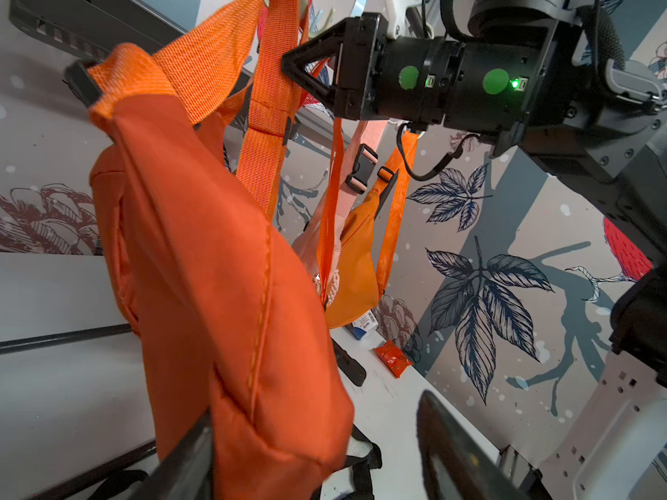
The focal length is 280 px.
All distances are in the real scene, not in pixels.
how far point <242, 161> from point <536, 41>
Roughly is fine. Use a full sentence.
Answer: The vector from point <242, 161> to point <536, 41> has a length of 251 millimetres.
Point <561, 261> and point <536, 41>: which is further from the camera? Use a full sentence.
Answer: As for point <561, 261> and point <536, 41>, the farther away is point <561, 261>.
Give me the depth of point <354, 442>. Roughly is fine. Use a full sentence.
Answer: Point <354, 442> is at a depth of 462 millimetres.
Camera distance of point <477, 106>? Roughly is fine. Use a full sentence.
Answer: Along the camera's viewing axis, point <477, 106> is 204 millimetres out.
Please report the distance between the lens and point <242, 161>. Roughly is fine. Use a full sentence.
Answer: The z-distance from the camera to point <242, 161> is 279 millimetres.
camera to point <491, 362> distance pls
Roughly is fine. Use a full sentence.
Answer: Point <491, 362> lies at roughly 699 millimetres from the camera.
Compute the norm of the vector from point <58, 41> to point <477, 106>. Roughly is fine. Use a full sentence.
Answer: As the crow flies, point <58, 41> to point <477, 106> is 439 millimetres.
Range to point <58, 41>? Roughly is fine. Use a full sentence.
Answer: As far as I can tell, point <58, 41> is 298 millimetres from the camera.
